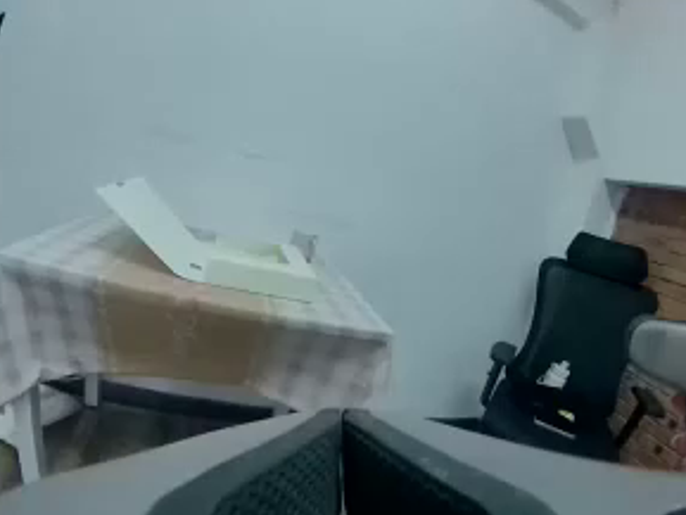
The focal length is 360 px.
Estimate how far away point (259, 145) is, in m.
1.19
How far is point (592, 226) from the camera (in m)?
1.45
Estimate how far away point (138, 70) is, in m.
1.04
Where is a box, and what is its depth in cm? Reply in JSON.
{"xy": [217, 259], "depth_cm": 72.1}
